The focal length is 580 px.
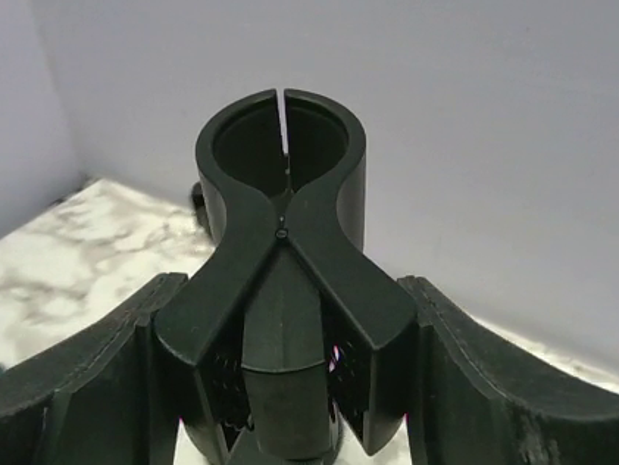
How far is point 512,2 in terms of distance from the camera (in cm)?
38.2

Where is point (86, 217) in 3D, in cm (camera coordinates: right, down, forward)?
(-27.0, -1.9, 70.1)

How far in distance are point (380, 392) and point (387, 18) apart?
0.386 metres

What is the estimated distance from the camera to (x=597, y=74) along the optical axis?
377mm

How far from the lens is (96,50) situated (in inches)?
25.71

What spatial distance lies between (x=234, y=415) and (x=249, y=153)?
3.22 inches

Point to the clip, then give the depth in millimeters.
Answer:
(284, 152), 180 millimeters

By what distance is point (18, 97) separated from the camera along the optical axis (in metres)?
0.692

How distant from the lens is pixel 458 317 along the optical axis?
0.359ft

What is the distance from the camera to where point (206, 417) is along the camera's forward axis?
0.111 meters

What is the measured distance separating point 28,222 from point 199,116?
0.261 m

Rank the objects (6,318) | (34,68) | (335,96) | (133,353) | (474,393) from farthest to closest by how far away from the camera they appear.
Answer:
(34,68) → (6,318) → (335,96) → (133,353) → (474,393)

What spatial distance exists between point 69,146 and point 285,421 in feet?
2.447

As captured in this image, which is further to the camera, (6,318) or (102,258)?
(102,258)

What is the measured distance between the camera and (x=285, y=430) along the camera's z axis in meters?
0.121

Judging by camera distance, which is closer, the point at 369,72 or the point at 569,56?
the point at 569,56

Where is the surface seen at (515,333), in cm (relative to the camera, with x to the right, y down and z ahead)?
(19.1, 9.3, 53.3)

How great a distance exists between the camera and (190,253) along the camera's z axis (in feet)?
2.093
